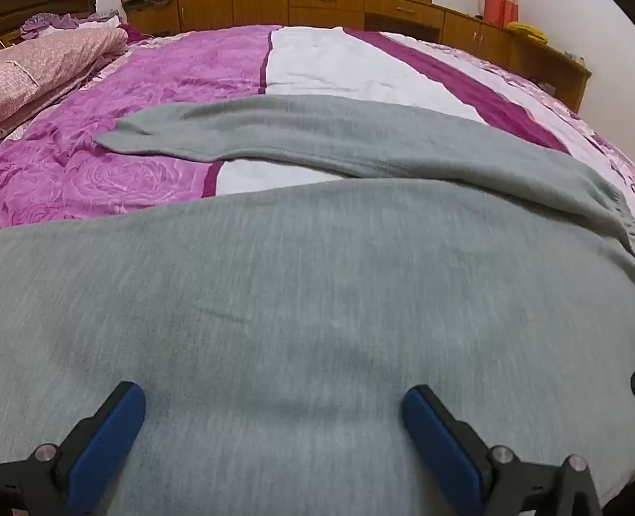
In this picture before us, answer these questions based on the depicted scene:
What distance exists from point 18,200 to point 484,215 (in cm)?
33.5

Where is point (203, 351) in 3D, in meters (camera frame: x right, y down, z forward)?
(-0.040, 0.033, 0.101)

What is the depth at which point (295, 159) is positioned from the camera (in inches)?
7.70

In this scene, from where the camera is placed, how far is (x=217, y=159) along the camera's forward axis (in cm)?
20.3

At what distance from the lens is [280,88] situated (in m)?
0.357

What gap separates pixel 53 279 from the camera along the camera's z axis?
11.0 cm

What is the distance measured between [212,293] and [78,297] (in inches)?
2.49

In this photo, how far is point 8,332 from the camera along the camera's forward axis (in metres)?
0.086

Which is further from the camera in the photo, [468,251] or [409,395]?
[468,251]

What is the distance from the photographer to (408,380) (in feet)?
0.341

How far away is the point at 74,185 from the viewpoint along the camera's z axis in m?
0.167

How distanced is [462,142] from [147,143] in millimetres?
283

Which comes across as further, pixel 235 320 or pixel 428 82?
pixel 428 82

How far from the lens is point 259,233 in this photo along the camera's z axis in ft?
0.477

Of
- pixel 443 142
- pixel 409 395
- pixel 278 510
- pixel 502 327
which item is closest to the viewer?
pixel 278 510

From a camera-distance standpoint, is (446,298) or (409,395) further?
(446,298)

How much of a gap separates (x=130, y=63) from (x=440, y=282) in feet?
2.603

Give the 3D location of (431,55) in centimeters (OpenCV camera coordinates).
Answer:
(37.8, -63.8, 78.4)

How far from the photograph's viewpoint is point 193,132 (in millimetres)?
246

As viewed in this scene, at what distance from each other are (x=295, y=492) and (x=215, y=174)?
17.5 cm

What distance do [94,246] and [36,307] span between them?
1.71 inches

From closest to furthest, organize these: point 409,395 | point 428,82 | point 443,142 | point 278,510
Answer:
point 278,510
point 409,395
point 443,142
point 428,82

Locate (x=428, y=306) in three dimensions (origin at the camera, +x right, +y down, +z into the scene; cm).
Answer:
(4.8, 1.9, 12.7)
